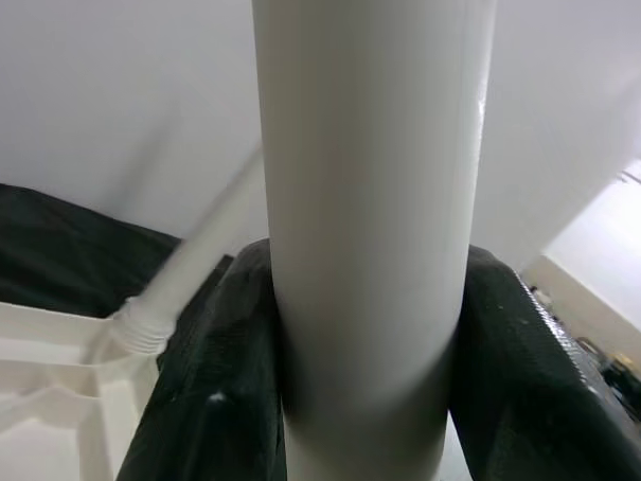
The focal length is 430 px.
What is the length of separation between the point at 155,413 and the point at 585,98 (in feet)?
3.311

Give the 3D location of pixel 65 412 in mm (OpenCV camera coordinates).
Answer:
(-175, 118, 294)

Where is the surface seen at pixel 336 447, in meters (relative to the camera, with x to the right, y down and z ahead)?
(0.003, 0.034, 0.071)

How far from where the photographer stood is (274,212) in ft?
0.212

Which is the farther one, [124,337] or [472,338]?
[124,337]

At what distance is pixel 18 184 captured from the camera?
429mm

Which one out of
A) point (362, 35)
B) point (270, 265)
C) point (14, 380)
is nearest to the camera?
point (362, 35)

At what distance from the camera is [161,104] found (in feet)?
1.542

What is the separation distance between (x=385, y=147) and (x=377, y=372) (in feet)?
0.108

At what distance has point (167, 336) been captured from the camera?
369 mm

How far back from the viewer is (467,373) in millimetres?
65

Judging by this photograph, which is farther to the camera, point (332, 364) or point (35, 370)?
point (35, 370)

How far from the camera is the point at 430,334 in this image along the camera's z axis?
0.064m

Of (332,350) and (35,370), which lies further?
(35,370)

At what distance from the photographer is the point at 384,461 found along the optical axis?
0.071 meters

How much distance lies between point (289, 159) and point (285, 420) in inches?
1.85

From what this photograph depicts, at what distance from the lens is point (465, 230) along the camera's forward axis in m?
0.064

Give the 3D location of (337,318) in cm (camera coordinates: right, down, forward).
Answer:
(0.2, 1.1, 6.2)

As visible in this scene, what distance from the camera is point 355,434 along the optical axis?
6.9 centimetres

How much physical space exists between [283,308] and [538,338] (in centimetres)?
3.7

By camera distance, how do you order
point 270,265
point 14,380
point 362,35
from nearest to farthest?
1. point 362,35
2. point 270,265
3. point 14,380

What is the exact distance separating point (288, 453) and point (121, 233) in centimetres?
49.6

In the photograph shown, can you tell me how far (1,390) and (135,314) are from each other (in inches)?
4.08
